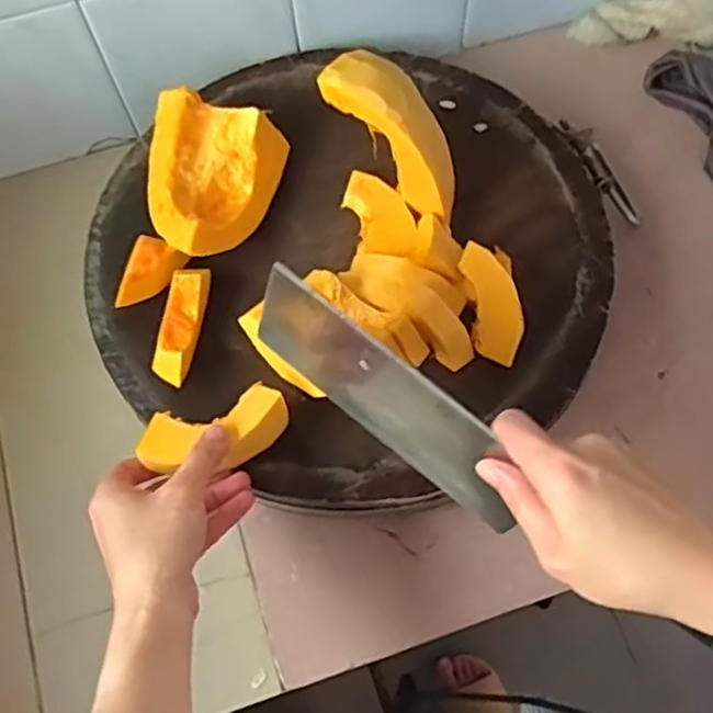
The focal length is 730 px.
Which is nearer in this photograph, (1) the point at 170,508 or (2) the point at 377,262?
(1) the point at 170,508

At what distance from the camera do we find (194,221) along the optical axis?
48.8 centimetres

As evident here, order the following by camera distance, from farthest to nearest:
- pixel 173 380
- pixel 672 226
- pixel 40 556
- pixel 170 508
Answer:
pixel 672 226 → pixel 40 556 → pixel 173 380 → pixel 170 508

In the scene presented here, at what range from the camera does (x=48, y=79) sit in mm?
553

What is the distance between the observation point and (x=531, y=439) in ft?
1.099

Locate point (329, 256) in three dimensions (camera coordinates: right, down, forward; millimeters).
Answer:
(-19, -72, 525)

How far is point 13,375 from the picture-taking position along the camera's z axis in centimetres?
56.4

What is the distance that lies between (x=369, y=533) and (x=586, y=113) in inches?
15.90

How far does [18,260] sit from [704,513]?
22.17 inches

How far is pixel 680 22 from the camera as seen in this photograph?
0.632 meters

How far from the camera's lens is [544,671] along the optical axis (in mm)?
1123

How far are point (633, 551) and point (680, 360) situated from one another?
27.6cm

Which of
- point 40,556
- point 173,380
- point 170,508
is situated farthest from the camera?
point 40,556

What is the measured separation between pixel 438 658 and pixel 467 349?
0.852 meters

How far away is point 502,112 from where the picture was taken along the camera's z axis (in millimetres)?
558

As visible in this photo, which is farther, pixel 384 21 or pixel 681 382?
pixel 384 21

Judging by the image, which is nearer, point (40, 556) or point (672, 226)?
point (40, 556)

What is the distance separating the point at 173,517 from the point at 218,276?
0.199m

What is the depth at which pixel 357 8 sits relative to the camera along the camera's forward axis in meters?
0.579

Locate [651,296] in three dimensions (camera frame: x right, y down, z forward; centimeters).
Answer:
(22.8, -4.6, 56.4)

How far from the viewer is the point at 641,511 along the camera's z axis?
30.9 cm

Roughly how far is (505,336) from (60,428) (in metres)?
0.343

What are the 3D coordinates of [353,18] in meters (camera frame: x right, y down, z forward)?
(-0.002, -0.272, 0.587)
